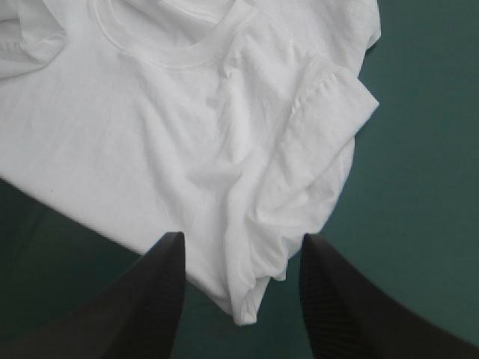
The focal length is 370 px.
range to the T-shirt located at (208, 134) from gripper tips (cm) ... 23.0
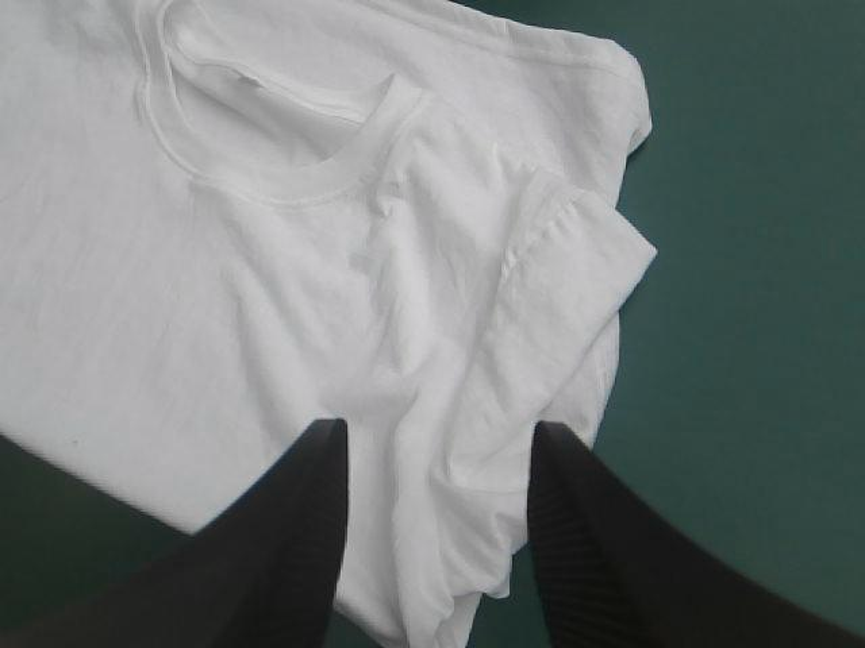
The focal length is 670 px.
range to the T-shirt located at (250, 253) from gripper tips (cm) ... 26.5
